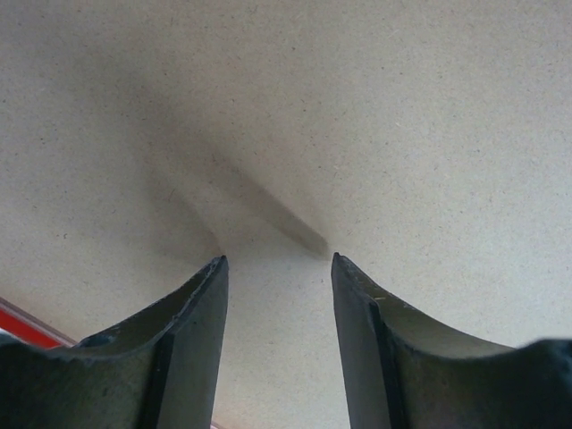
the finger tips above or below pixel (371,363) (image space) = above
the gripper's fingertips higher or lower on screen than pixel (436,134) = lower
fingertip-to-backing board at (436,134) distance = 3.0 in
